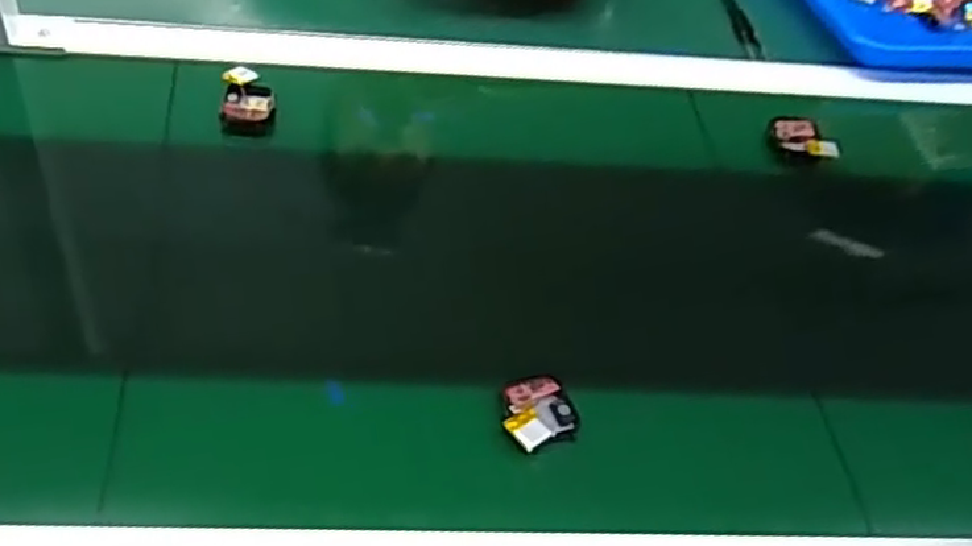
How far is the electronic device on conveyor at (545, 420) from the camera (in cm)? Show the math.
Edges: (502, 418), (579, 418)
Actual span ≈ 4.3 cm
Span in pixels = 579 − 502 = 77 px
Focal length ≈ 860 px
Distance = focal length × actual span / span in pixels = 860 × 4.3 / 77 = 48.0 cm
